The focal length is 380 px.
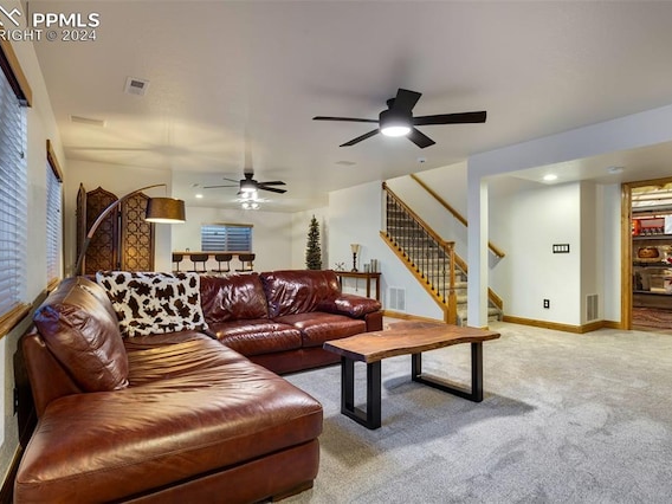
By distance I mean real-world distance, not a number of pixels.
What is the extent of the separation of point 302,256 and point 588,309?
303 inches

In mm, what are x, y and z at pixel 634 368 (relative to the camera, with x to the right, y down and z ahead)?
(2863, 1118, 3686)

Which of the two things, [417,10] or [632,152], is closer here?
[417,10]

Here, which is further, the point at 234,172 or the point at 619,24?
the point at 234,172

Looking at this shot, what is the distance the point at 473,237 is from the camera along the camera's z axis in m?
5.21

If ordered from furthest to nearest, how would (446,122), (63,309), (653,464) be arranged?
1. (446,122)
2. (653,464)
3. (63,309)

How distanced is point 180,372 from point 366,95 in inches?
101

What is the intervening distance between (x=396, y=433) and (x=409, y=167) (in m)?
4.54

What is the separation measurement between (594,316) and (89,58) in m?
6.64

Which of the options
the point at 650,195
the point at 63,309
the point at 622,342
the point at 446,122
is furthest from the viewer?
the point at 650,195

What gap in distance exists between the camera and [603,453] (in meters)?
2.10

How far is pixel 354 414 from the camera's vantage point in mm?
2508

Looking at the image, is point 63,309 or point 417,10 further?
point 417,10

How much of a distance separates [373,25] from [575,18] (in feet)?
3.79

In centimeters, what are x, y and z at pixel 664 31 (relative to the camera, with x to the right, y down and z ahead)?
(200, -135, 235)

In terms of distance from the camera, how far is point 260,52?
100 inches

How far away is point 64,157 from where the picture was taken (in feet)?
16.6

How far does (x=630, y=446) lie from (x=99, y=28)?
13.0ft

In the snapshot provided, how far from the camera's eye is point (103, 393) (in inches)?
65.6

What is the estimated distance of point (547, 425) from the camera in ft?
7.99

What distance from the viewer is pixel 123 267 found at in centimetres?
537

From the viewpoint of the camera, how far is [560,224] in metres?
5.57

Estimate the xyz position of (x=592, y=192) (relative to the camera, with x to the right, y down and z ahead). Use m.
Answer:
(3.72, -0.87, 5.57)
